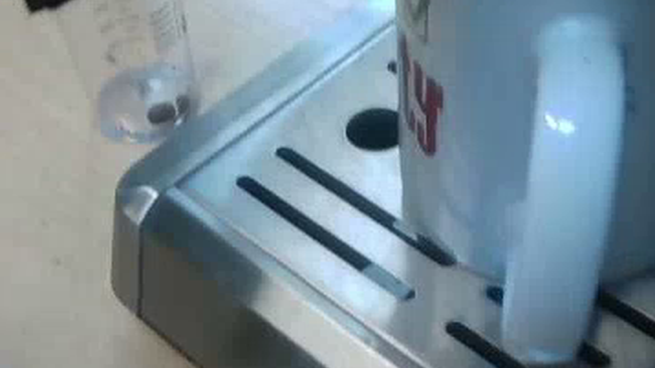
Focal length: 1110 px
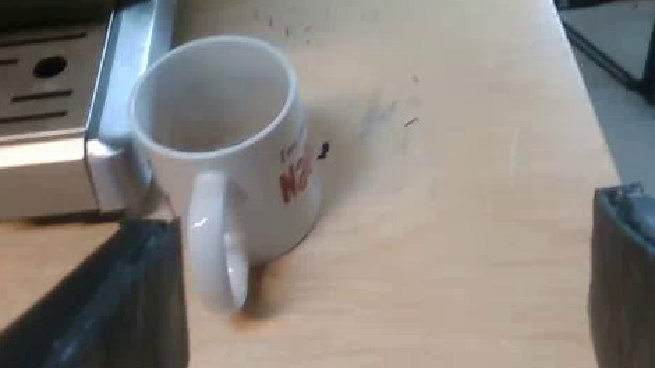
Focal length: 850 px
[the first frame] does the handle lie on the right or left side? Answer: Right.
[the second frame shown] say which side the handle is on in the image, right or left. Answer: Left.
